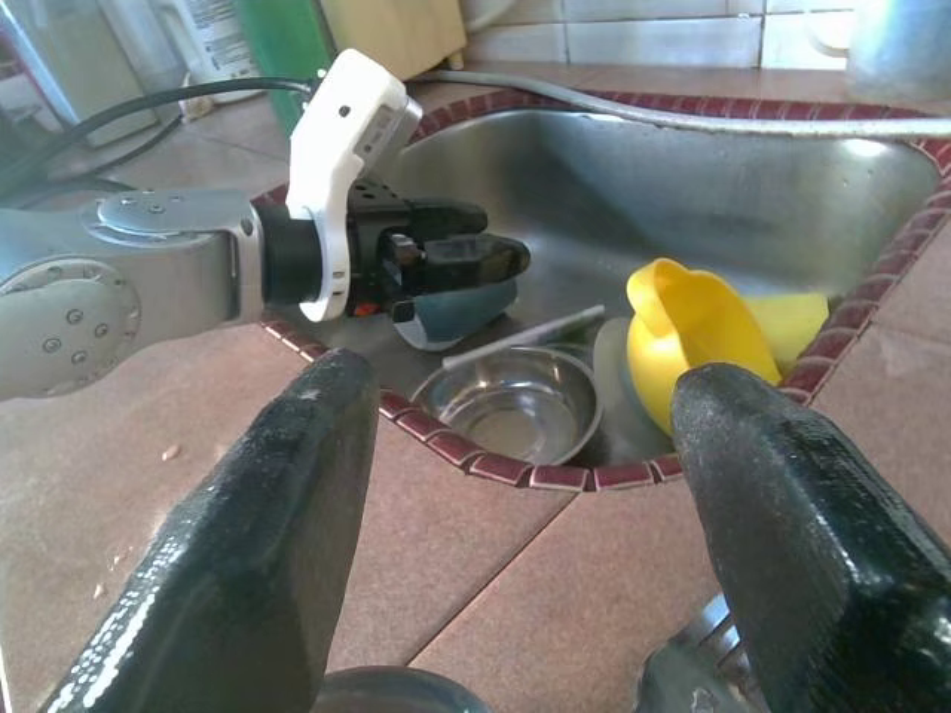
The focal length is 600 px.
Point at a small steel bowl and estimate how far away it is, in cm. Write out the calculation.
Location: (523, 401)
Edges: (431, 374), (597, 422)
Size in the image = sqrt((597 - 431)^2 + (422 - 374)^2) = 173 px
Real size: about 13.1 cm
Depth = focal length * real size / size in the image = 600 * 13.1 / 173 = 45.4 cm
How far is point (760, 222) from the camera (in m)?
0.426
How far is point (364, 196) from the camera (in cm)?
26.7
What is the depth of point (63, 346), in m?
0.201
